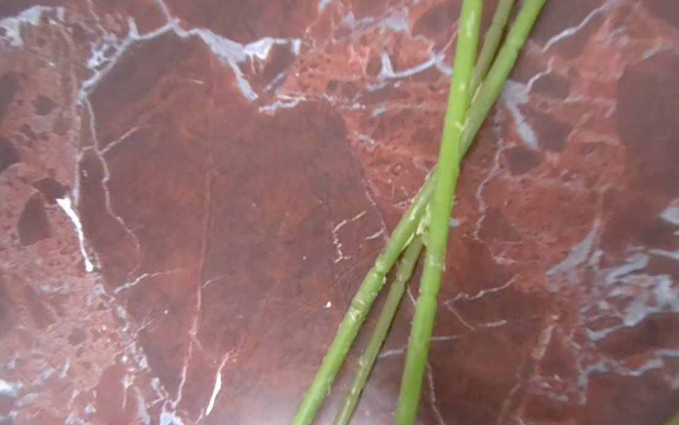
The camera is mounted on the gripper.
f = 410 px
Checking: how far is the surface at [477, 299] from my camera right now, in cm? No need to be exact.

11 centimeters.

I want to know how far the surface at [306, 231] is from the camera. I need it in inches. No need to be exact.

5 inches.

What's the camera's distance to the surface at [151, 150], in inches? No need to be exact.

6 inches.

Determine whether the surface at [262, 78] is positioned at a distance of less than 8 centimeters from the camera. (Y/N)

N.

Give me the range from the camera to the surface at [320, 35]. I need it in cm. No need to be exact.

14 centimeters.

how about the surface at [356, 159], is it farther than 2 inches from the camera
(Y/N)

Y.

